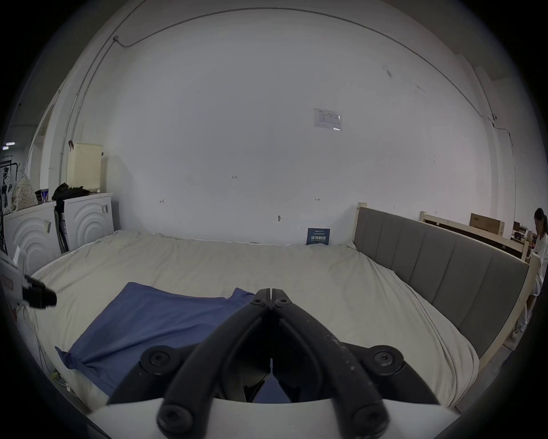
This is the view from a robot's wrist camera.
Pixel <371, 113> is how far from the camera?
Pixel <371, 113> is at a depth of 1.039 m.
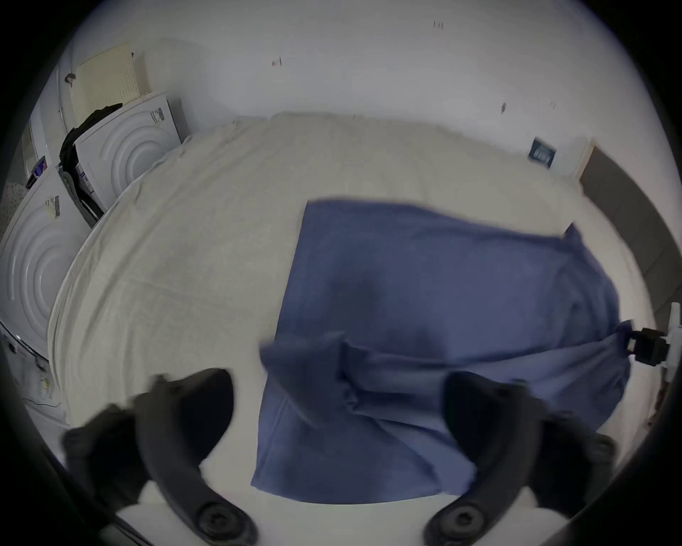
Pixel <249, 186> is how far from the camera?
Pixel <249, 186> is at a depth of 0.287 m.
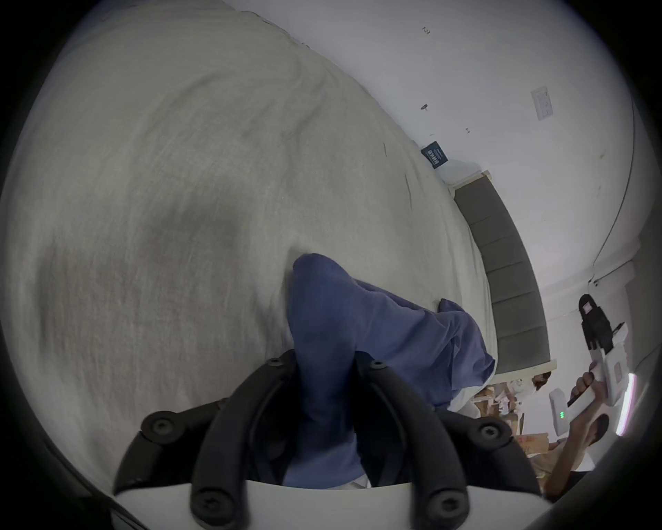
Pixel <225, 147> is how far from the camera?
Pixel <225, 147> is at a depth of 0.105 m.
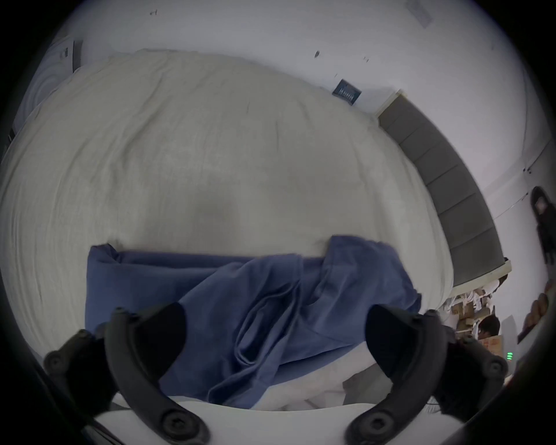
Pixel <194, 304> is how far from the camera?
Pixel <194, 304> is at a depth of 0.117 m.
